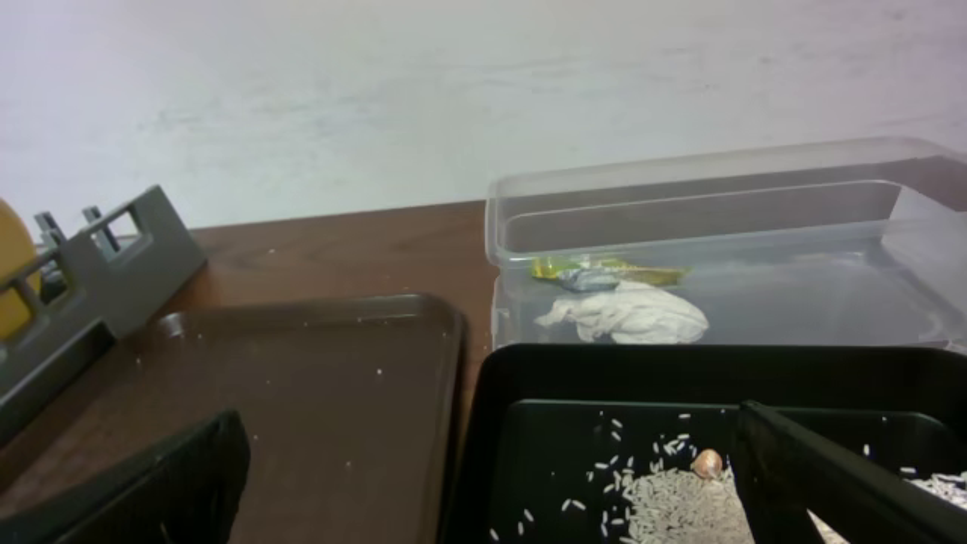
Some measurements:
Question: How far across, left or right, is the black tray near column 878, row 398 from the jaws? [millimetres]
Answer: 228 mm right

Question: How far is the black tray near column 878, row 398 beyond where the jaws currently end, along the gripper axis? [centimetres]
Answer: 15.3 cm

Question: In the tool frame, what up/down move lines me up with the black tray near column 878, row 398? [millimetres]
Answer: 111 mm down

